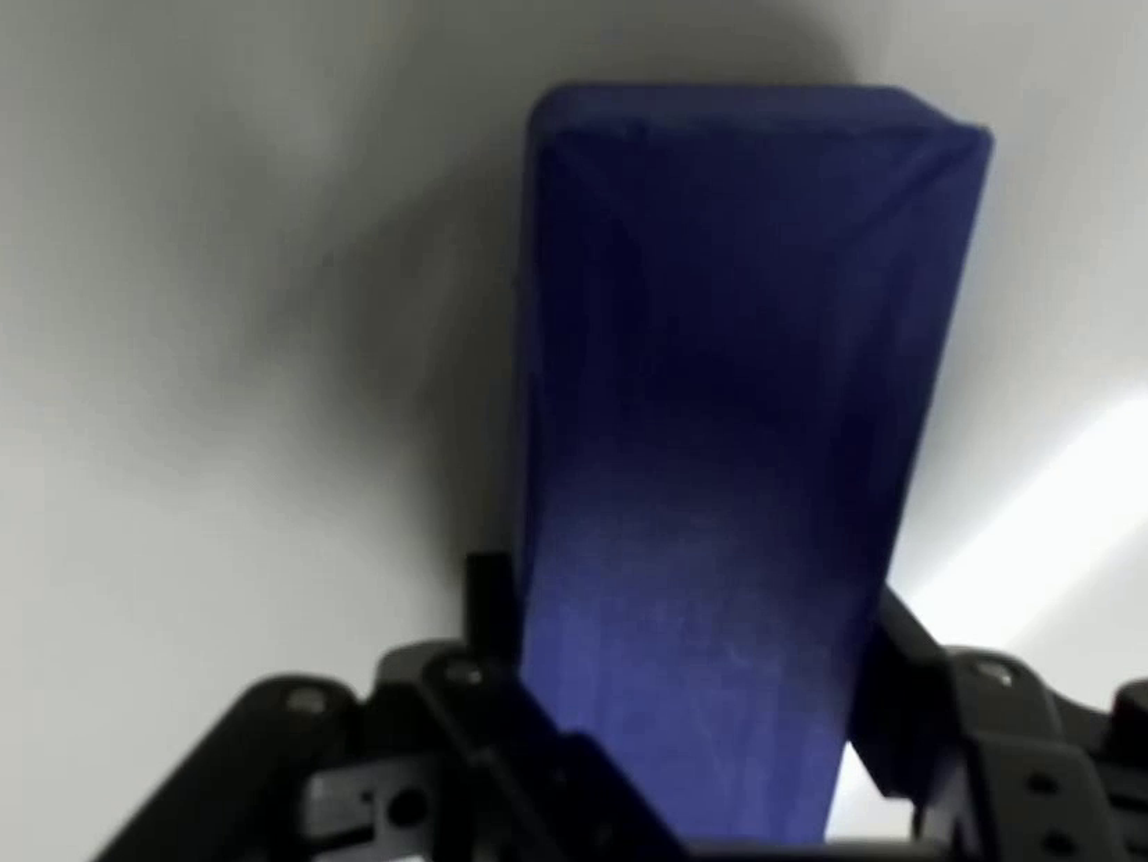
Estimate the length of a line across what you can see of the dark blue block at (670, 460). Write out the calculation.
True span ≈ 5.0 cm
Edge pixels: (527, 455), (910, 469)
Apparent span = √((910 - 527)² + (469 - 455)²) = 383 px
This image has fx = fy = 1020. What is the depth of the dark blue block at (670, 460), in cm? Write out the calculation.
Distance from the camera = focal length · true span / apparent span = 1020 · 5.0 / 383 = 13.3 cm
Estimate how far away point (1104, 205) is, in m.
0.153
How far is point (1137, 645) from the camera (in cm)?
18.8
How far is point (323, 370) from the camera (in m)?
0.163
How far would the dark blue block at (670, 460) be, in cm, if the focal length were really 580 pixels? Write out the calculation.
Distance from the camera = focal length · true span / apparent span = 580 · 5.0 / 383 = 7.6 cm
